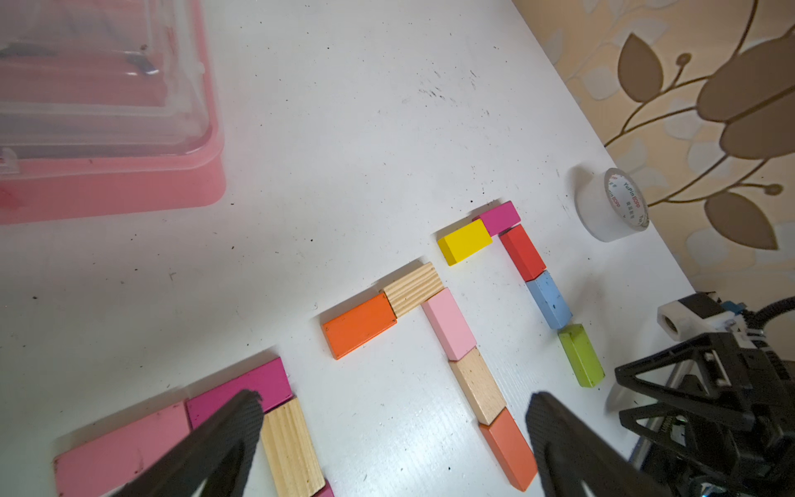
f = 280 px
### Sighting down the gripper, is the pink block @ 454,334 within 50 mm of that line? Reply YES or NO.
NO.

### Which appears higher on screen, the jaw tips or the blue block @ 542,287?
The blue block @ 542,287.

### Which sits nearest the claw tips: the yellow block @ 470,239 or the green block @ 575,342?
closer: the yellow block

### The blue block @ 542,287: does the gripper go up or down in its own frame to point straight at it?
Down.

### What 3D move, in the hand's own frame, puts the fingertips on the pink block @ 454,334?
Right by 55 mm, then down by 100 mm, then forward by 139 mm.

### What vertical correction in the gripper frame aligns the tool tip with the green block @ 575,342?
Down by 152 mm.

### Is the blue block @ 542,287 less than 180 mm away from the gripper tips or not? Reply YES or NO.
NO.

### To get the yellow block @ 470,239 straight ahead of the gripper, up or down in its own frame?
Down.

